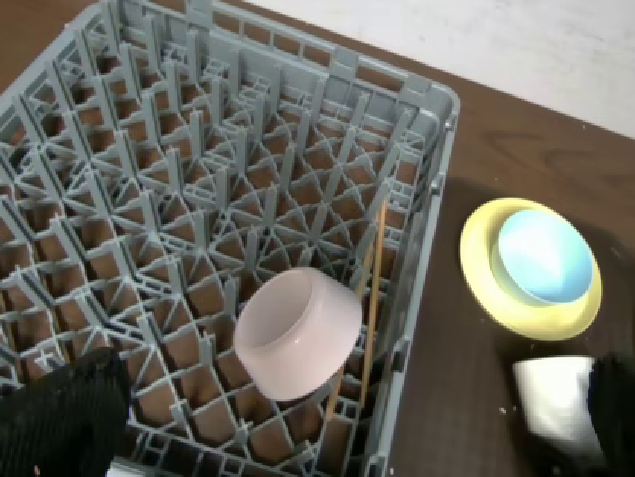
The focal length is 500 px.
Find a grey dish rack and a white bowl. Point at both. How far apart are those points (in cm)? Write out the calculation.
Grey dish rack: pixel (183, 163), depth ~ 57.7 cm
White bowl: pixel (297, 326), depth ~ 39.6 cm
Difference in the image plane ~ 21.1 cm
Depth difference = 57.7 - 39.6 = 18.1 cm
Straight-line distance = sqrt(difference in the image plane**2 + depth difference**2) = sqrt(21.1**2 + 18.1**2) = 27.8 cm
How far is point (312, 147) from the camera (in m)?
0.629
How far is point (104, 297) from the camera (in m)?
0.485
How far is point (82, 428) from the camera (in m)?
0.086
